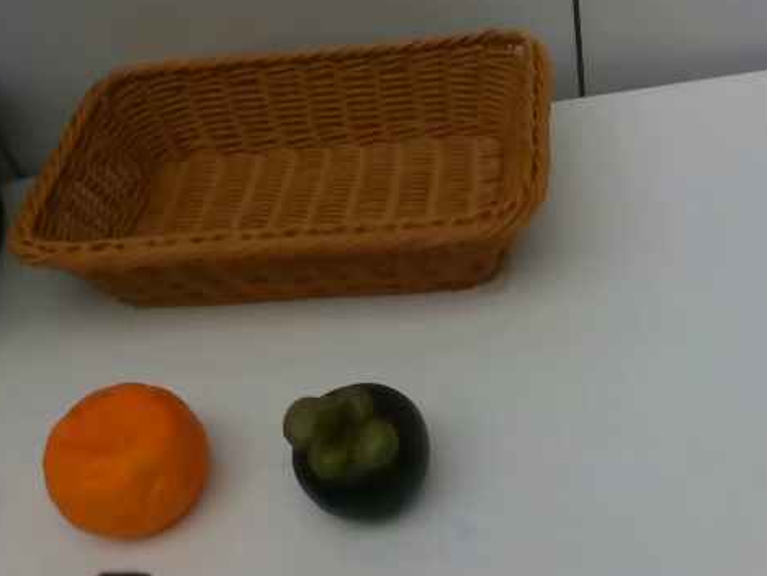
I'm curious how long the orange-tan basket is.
approximately 292 millimeters
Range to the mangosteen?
approximately 421 millimeters
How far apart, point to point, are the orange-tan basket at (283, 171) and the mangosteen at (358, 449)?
approximately 307 millimeters
